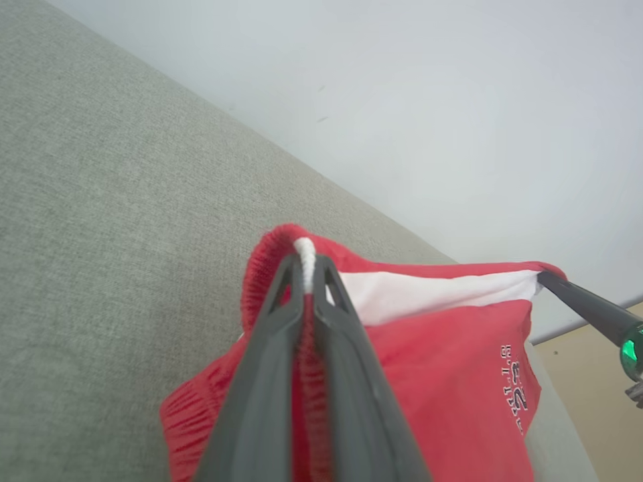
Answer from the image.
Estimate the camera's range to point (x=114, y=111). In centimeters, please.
19.1 centimeters
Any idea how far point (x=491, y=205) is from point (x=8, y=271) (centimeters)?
76.4 centimeters
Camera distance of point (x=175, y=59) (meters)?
0.416 meters
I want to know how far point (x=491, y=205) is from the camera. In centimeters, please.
70.2 centimeters
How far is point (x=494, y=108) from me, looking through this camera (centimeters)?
54.6 centimeters
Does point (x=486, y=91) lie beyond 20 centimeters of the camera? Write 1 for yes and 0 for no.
1
